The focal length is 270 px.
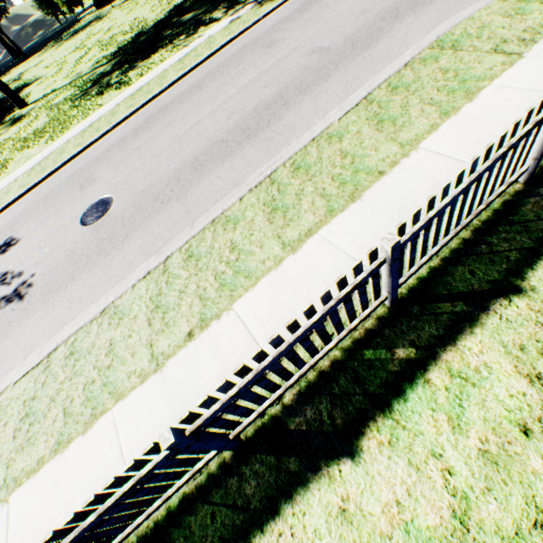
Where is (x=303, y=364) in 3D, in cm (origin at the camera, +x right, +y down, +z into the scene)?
(36, 104, 304)

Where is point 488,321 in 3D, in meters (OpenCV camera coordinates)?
(2.35, 0.55, 2.94)

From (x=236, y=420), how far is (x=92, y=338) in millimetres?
3440

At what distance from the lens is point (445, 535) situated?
226 cm

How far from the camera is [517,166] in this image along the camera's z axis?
337 centimetres

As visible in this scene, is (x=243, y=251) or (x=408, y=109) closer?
(x=243, y=251)

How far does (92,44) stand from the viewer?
87.4 feet

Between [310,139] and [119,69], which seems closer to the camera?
[310,139]

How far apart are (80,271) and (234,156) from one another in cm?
453

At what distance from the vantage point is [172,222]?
19.8ft

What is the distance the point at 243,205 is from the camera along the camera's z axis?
5.30m

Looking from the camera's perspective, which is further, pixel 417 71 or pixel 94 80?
pixel 94 80

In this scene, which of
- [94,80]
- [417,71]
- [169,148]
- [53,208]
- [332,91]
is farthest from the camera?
[94,80]

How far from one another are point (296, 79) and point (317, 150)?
3.67m

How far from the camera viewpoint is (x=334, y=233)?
417 cm

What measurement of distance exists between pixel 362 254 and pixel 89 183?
30.1 feet

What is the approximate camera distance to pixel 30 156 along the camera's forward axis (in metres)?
13.3

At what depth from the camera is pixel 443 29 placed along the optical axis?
20.5 feet

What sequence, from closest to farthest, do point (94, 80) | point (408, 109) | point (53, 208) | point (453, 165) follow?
point (453, 165) < point (408, 109) < point (53, 208) < point (94, 80)

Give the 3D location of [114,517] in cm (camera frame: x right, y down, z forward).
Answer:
(-148, 232, 256)

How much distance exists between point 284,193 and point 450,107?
321 cm

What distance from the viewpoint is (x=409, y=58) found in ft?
19.5

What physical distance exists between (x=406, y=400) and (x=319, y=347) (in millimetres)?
1053
